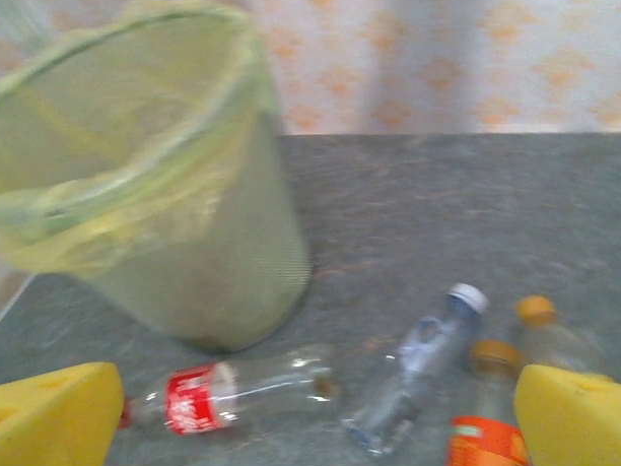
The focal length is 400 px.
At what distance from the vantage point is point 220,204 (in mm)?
285

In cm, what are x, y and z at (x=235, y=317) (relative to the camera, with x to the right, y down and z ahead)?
(-7.4, 8.4, 39.6)

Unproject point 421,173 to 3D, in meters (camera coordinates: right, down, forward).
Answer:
(0.156, -0.084, 0.553)

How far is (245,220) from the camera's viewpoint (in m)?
0.321

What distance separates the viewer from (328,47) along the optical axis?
21.21 inches

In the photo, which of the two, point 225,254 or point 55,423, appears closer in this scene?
point 55,423

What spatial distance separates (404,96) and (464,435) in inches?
17.25

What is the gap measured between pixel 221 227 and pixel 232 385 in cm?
17.0

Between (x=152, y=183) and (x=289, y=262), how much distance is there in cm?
20.2

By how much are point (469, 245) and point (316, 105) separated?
0.320 m

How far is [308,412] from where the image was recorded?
392 millimetres

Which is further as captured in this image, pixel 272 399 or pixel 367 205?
pixel 367 205

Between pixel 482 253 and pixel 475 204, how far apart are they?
7.5 centimetres

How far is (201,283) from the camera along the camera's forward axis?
13.21 inches

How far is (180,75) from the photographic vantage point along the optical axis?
0.421 metres

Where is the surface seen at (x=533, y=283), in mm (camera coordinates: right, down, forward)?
(237, 54, 415)

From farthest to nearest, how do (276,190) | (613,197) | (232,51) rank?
(613,197)
(276,190)
(232,51)

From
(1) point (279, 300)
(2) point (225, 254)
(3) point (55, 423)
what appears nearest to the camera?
(3) point (55, 423)

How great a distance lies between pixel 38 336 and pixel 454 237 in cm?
56.7

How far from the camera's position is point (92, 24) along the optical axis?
620mm

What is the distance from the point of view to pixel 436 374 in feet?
1.177

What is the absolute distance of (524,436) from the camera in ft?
0.295

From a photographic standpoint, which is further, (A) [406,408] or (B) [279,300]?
(B) [279,300]
